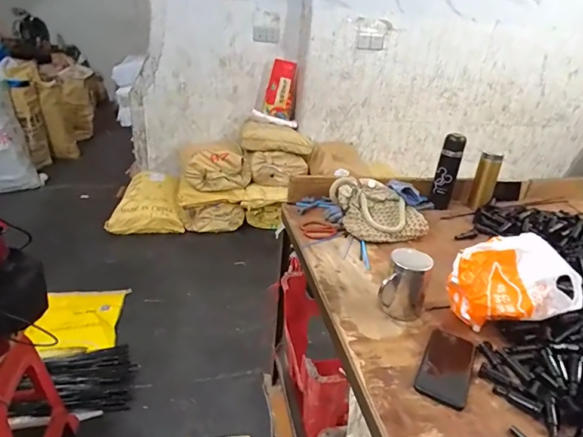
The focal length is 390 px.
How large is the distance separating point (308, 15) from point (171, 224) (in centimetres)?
149.5

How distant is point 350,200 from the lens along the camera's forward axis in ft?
3.459

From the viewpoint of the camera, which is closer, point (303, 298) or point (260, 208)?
point (303, 298)

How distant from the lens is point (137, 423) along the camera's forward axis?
127.5cm

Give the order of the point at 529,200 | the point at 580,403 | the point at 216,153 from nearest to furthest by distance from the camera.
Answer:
1. the point at 580,403
2. the point at 529,200
3. the point at 216,153

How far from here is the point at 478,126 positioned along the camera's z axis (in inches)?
104.45

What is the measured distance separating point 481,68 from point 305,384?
2.362m

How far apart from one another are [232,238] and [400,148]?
4.183 ft

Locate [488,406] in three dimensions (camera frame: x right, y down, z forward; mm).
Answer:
(294, 281, 597)

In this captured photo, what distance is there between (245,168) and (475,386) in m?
1.828

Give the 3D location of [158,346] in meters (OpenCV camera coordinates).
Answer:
(-0.543, 0.522, 1.584)

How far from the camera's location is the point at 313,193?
1.227 meters

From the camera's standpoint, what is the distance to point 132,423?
126.8 centimetres

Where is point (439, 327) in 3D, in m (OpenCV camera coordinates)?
(0.281, 0.207, 0.757)

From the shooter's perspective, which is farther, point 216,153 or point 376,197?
point 216,153

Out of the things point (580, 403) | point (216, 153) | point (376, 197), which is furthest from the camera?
point (216, 153)

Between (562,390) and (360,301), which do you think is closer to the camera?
(562,390)

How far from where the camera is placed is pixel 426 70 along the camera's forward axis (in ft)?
8.250

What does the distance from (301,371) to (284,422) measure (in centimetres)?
46.4

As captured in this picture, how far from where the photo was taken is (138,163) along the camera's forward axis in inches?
104.53

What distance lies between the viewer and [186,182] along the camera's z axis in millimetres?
2253

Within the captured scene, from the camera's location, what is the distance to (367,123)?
8.435 ft

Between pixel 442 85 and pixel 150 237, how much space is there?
204.6 cm
